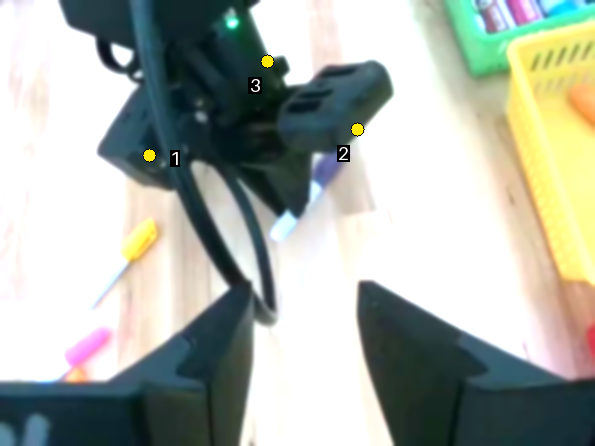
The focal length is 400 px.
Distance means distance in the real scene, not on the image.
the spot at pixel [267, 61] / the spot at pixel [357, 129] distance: 3.0 in
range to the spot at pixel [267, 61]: 9.1 in
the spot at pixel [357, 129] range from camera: 7.7 in
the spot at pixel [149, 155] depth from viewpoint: 8.1 in
